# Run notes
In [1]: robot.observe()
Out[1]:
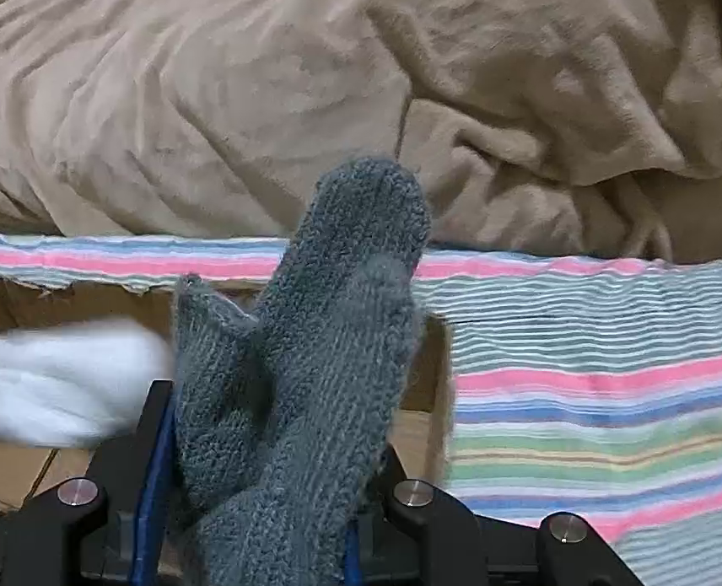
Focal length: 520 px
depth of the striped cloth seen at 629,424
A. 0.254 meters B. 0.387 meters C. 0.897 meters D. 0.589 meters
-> A.
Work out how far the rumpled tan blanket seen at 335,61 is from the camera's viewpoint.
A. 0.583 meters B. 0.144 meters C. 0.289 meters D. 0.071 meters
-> C.
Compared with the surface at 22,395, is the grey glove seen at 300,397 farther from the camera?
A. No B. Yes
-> A.
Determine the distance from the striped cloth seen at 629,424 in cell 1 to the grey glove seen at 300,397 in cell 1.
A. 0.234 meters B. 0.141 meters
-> A.
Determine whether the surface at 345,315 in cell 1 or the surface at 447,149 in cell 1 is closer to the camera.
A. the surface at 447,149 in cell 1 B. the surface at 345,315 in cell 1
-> B.
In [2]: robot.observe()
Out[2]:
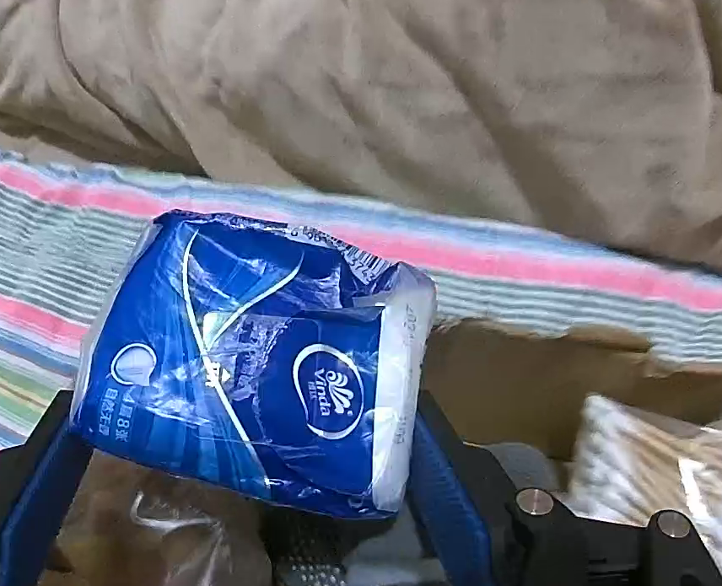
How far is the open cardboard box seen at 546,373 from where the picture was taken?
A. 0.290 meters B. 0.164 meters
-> B.
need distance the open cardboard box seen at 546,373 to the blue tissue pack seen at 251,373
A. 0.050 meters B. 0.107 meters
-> B.
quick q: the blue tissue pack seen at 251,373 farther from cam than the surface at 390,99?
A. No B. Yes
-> A.
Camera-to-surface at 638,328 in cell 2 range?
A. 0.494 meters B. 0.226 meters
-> B.
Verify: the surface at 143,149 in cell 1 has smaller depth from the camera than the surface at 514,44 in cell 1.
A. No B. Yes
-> A.
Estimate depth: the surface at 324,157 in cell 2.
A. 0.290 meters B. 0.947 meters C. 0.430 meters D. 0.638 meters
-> A.
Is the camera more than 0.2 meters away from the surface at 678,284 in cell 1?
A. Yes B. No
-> A.
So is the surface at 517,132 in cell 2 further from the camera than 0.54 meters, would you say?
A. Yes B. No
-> B.
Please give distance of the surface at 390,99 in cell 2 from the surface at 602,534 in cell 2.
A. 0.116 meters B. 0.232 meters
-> B.
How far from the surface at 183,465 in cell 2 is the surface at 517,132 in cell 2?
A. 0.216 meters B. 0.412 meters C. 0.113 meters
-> A.
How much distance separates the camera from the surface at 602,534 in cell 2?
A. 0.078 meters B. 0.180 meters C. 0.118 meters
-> A.
